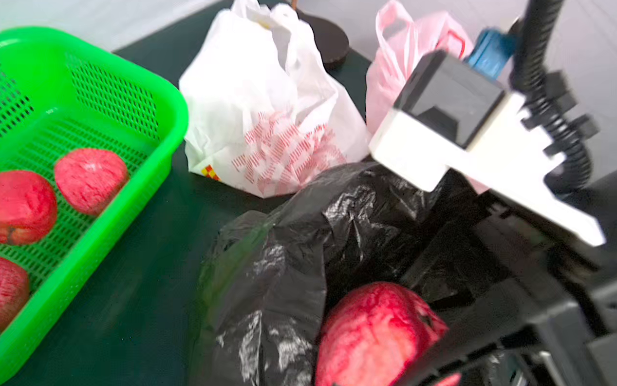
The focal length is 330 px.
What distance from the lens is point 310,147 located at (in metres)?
0.40

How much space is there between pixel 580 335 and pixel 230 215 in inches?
14.34

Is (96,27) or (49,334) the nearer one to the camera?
(49,334)

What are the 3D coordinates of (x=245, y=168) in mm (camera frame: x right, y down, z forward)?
(-76, -25, 391)

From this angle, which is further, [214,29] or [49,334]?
[214,29]

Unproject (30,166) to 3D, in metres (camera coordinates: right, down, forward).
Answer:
(-0.353, -0.030, 0.402)

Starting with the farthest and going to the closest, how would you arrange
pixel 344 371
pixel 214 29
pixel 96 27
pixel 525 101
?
1. pixel 96 27
2. pixel 214 29
3. pixel 344 371
4. pixel 525 101

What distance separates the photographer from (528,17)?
99 millimetres

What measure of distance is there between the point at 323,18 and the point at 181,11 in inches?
10.44

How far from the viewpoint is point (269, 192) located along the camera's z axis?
403 millimetres

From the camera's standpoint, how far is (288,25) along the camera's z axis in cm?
45.7

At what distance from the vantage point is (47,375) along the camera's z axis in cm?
29.6

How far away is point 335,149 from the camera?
418 millimetres

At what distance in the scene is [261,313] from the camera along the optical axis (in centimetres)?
15.0

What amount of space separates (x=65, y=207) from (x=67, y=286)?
0.13 m

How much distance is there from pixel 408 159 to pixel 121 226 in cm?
33.8

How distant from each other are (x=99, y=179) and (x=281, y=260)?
0.28m

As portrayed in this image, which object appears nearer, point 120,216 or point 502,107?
point 502,107

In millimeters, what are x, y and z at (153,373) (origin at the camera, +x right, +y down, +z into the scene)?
(-160, 174, 314)

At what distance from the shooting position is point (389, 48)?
432 mm

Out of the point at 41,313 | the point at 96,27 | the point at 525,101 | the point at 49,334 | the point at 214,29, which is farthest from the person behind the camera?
the point at 96,27

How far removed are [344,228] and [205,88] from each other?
0.30m

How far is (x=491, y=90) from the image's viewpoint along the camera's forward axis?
0.11m
